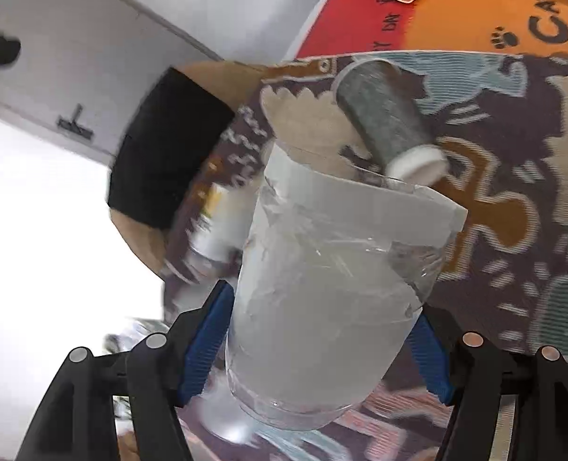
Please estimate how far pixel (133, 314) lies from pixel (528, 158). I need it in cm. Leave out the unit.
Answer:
214.9
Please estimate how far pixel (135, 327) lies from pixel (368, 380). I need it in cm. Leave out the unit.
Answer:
204.5
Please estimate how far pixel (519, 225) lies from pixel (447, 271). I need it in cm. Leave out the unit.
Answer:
9.0
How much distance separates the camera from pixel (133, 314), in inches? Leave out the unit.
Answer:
70.1
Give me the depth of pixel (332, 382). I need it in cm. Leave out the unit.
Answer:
8.9
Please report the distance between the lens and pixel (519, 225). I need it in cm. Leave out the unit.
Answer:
21.4
